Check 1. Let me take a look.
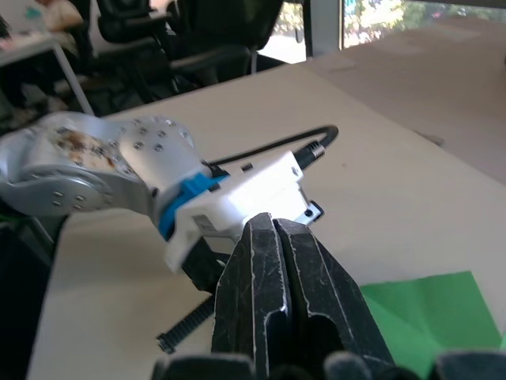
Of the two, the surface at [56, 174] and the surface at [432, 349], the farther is the surface at [56, 174].
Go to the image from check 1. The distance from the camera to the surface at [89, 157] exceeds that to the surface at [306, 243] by 5 inches.
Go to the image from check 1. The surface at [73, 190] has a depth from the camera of 8 inches.
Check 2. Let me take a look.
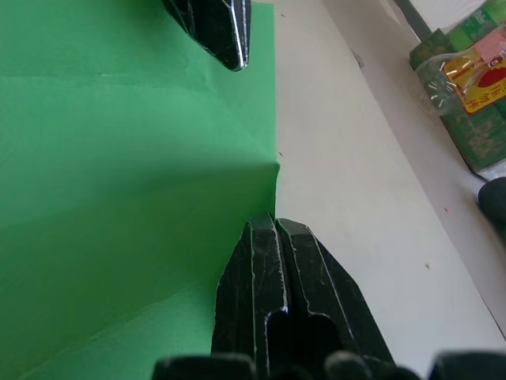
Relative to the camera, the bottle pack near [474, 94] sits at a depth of 12 inches.
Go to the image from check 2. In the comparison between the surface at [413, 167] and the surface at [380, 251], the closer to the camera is the surface at [380, 251].
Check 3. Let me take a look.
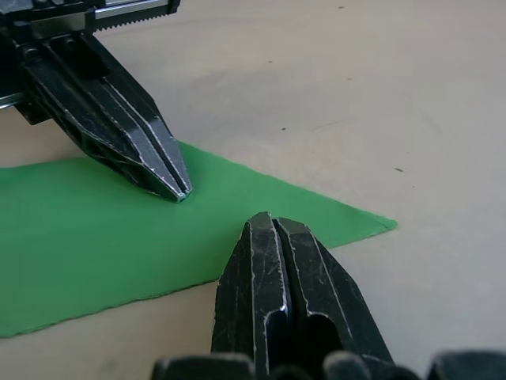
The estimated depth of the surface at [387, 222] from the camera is 4 inches.
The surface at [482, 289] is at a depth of 4 inches.
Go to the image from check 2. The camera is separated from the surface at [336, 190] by 6 inches.
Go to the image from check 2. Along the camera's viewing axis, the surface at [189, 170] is 4 inches out.
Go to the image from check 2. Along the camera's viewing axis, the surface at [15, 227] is 3 inches out.
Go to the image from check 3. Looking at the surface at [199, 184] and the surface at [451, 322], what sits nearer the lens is the surface at [451, 322].
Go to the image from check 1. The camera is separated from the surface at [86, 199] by 8 inches.
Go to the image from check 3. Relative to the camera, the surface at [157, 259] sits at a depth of 4 inches.
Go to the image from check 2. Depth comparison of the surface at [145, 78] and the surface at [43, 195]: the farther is the surface at [145, 78].
